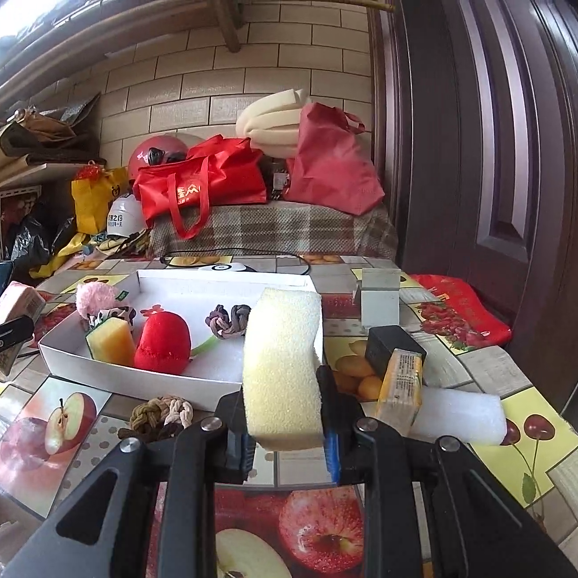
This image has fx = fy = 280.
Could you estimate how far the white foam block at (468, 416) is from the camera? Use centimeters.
18

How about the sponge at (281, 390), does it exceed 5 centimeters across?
nope

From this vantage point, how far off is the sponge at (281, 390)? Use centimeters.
8

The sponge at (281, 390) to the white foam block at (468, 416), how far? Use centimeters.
19

